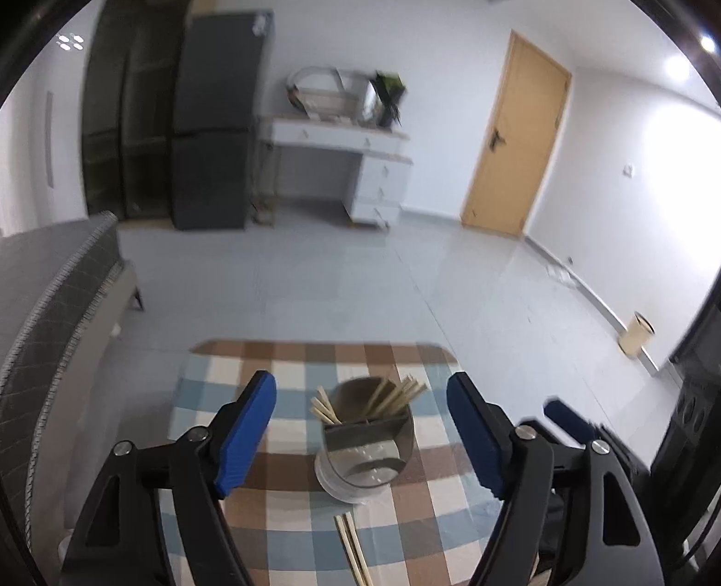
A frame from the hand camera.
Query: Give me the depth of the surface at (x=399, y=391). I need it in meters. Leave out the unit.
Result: 0.32
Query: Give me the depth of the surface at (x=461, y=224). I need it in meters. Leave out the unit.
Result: 2.68
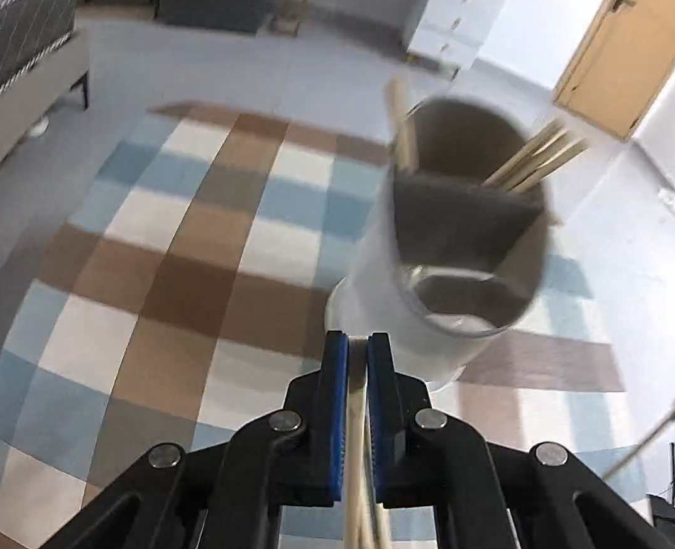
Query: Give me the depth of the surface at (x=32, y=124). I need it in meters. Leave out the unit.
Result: 0.64
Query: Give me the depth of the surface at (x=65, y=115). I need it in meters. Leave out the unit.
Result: 0.86
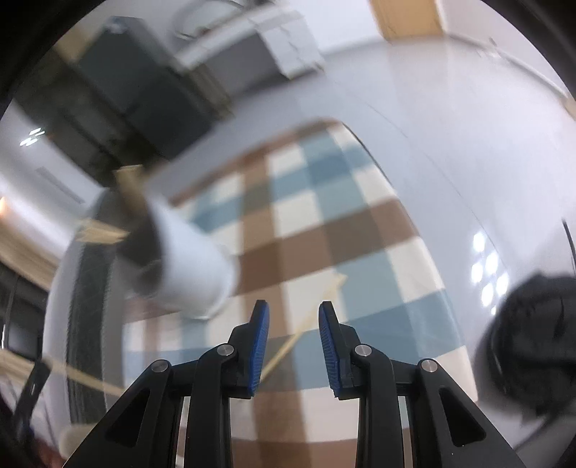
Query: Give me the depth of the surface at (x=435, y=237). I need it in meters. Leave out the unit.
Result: 0.53
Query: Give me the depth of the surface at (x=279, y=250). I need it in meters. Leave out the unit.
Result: 0.28
